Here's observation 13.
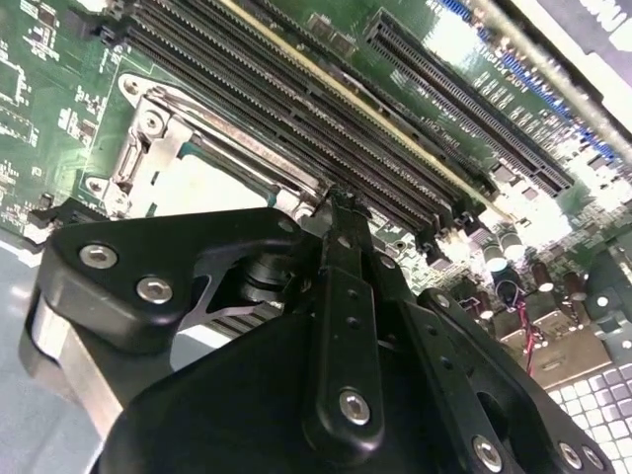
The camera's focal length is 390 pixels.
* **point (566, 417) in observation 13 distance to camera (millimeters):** 86
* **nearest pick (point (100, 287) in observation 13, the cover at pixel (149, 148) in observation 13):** point (100, 287) in observation 13
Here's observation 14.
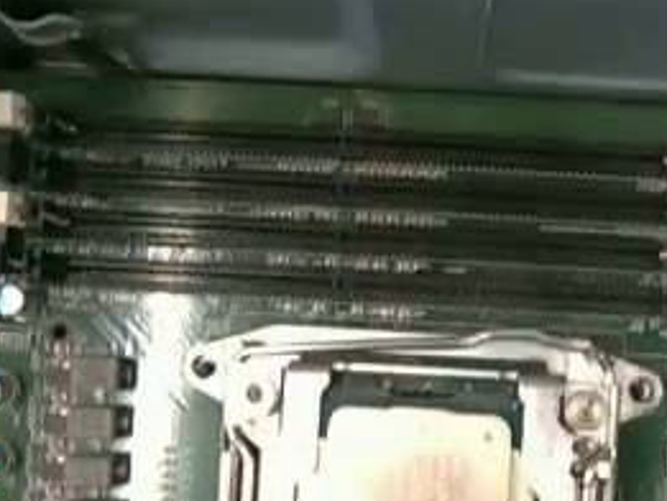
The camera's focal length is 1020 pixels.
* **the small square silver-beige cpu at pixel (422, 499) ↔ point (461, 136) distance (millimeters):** 78
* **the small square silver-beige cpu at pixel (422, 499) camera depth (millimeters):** 205
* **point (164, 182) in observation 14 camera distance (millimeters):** 227
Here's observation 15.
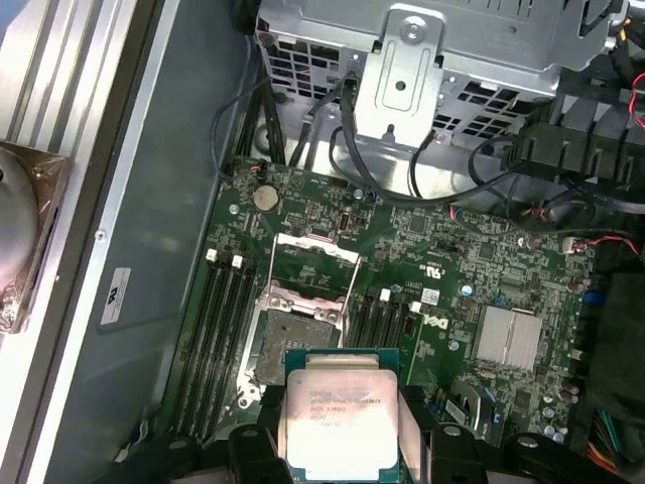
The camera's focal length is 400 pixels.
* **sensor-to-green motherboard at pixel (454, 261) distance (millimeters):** 316
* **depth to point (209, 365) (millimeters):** 312
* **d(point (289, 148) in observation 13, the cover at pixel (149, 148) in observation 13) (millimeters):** 55
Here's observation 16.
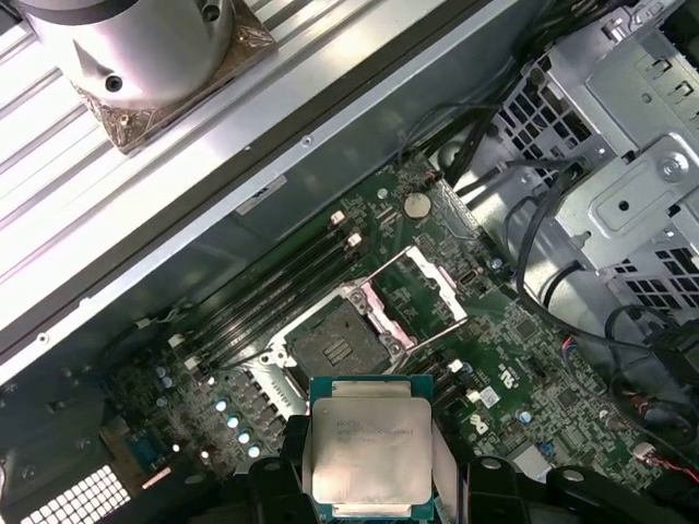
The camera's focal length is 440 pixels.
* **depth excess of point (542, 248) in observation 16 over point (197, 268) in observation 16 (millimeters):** 77
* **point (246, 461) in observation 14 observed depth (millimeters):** 212
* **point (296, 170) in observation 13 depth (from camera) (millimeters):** 156
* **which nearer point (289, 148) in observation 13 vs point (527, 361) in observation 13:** point (289, 148) in observation 13
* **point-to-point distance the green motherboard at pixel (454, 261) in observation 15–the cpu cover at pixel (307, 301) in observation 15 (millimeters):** 120
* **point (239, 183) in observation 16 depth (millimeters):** 182
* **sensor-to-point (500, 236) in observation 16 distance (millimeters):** 339
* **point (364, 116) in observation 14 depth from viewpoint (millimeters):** 226
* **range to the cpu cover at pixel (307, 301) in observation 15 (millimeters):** 306
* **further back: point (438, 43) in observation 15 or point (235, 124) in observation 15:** point (235, 124) in observation 15
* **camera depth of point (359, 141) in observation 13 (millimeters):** 144
